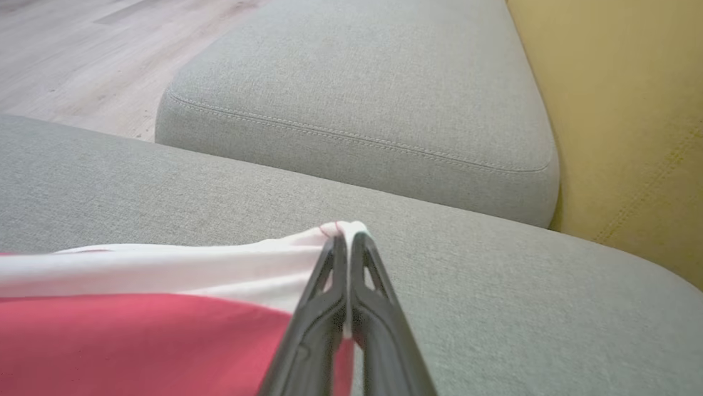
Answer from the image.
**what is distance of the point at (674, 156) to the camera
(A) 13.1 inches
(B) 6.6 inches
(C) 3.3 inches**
(A)

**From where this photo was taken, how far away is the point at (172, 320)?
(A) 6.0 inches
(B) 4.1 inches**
(A)

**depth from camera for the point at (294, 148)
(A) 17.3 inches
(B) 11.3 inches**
(A)

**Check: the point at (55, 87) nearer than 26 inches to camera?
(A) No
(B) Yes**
(A)

